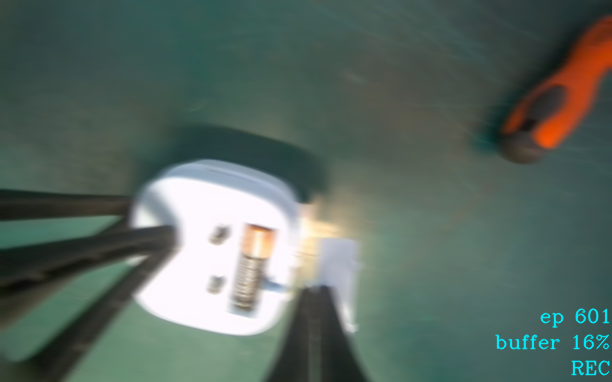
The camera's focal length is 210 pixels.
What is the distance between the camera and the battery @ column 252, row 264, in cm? 11.7
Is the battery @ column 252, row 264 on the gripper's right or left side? left
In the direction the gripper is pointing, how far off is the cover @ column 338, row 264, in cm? 0.7
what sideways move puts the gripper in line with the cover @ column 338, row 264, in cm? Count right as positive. 0.9
